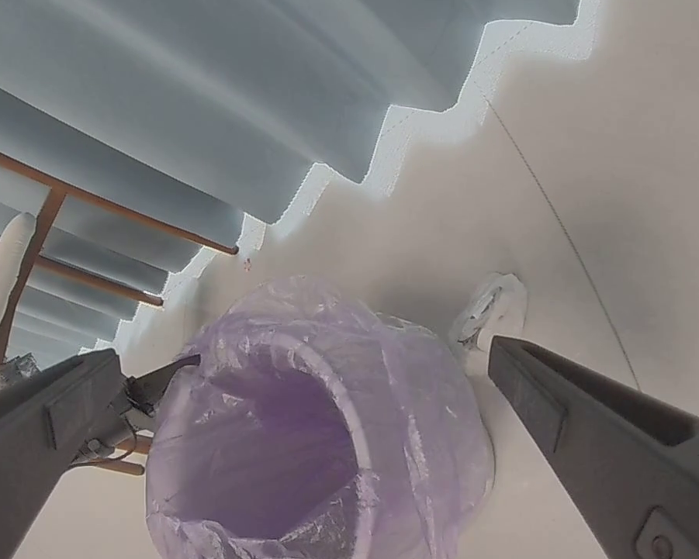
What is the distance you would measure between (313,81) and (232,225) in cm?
39.6

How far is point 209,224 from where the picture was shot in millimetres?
752

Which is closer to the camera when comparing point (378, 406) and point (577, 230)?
point (378, 406)

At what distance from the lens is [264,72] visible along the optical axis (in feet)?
1.399

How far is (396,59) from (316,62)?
107 millimetres

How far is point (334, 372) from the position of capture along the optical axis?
0.708 ft

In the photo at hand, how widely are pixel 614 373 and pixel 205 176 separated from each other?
1.975 feet

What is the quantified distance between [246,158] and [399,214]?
0.271m

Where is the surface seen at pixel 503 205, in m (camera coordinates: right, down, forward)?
(0.184, -0.081, 0.461)

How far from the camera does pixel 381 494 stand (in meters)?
0.189

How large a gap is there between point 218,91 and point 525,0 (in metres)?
0.418

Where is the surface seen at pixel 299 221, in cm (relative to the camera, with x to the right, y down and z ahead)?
(-9.0, -10.4, 72.4)

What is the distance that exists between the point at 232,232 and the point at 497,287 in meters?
0.572

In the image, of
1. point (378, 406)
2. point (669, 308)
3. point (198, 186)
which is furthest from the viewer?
point (198, 186)

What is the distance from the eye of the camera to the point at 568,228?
0.405 metres

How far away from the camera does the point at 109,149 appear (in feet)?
1.920

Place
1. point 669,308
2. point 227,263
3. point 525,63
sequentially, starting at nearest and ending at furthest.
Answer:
point 669,308 < point 525,63 < point 227,263

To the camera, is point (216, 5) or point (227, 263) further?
point (227, 263)

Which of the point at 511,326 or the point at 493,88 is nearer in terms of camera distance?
the point at 511,326

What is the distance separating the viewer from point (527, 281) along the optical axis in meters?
0.431

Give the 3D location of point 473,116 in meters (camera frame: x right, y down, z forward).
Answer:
(0.176, -0.214, 0.508)

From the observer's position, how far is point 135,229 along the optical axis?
79.7 cm

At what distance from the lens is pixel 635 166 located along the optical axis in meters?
0.352
